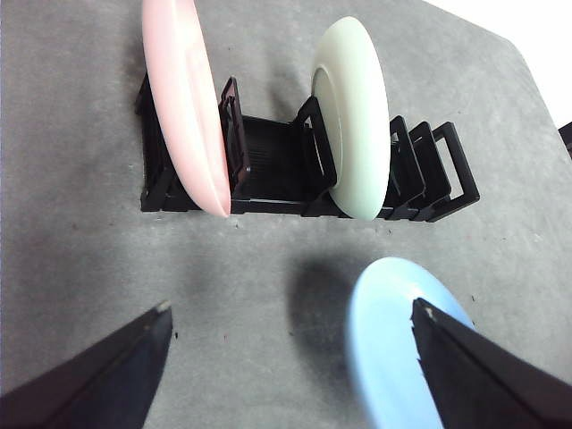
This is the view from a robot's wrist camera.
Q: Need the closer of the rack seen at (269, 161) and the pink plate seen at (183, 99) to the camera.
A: The pink plate is closer to the camera.
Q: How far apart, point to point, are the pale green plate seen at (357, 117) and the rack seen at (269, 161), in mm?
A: Close to 158 mm.
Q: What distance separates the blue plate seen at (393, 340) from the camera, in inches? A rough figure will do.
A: Its depth is about 14 in.
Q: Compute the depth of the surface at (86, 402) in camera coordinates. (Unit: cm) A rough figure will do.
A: It's roughly 8 cm from the lens.
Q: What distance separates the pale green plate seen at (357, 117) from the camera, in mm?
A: Depth: 329 mm.
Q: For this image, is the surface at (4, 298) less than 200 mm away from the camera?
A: Nope
